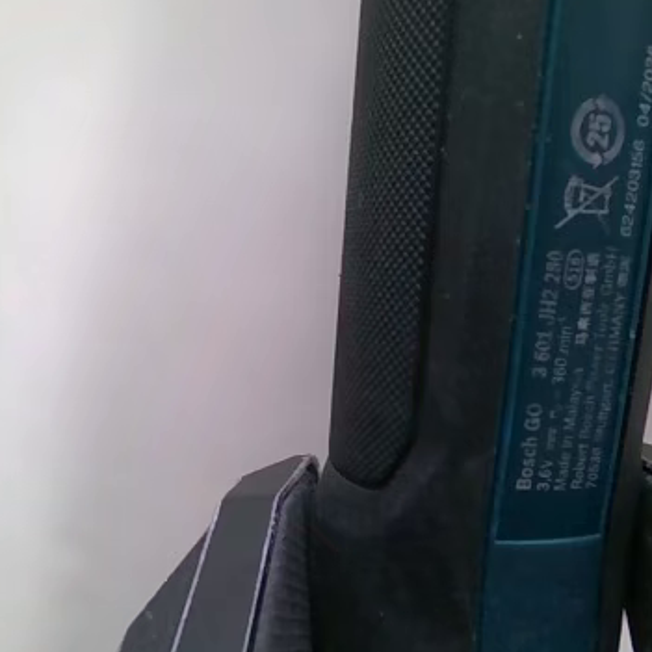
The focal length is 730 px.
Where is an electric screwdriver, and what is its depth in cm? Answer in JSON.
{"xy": [522, 125], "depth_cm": 6.2}
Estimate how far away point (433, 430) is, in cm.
6.9
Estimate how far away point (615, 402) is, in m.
0.069
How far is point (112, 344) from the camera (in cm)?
11.6
